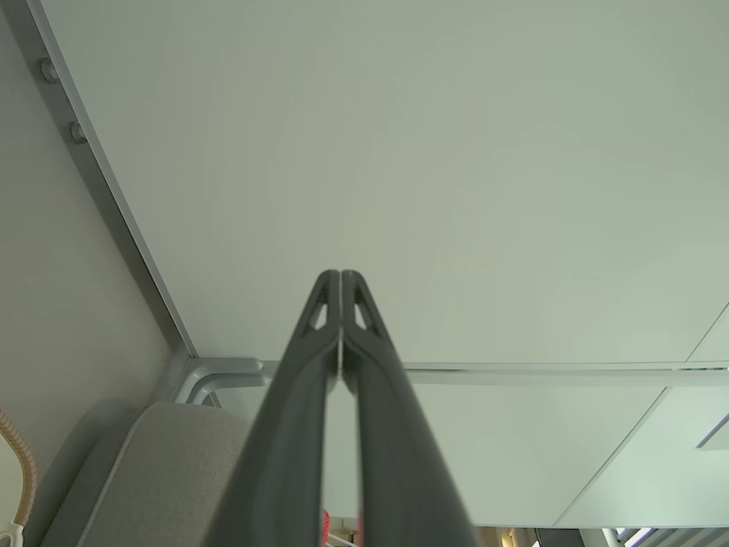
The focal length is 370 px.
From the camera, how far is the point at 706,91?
0.49 meters

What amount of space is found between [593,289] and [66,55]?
0.95m

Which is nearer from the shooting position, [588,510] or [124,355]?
[124,355]

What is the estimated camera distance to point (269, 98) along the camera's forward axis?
20.16 inches

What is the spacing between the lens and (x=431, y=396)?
953 mm

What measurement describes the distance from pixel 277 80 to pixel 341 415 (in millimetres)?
794

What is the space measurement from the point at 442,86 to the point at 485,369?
0.64 m

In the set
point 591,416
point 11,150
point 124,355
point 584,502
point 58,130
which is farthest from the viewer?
point 584,502

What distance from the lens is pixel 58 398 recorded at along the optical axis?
55.8 centimetres

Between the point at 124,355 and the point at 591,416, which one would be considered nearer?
the point at 124,355

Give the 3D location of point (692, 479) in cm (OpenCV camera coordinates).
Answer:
(103.3, 65.1, 121.2)

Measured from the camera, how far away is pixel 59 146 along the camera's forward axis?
21.92 inches

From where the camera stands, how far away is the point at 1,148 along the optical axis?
45.3 centimetres

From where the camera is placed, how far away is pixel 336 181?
0.60m

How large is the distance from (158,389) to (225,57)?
2.500 feet

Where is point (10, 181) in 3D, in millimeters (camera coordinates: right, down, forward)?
(-509, -132, 468)

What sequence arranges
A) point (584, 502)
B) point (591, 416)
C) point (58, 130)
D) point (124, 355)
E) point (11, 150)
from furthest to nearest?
point (584, 502), point (591, 416), point (124, 355), point (58, 130), point (11, 150)

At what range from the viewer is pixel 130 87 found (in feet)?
1.62

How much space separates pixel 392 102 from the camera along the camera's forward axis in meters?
0.52

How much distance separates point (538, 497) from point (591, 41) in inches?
55.67

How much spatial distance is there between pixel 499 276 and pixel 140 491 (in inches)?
27.21

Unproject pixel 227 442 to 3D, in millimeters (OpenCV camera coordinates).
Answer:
(-222, 276, 590)
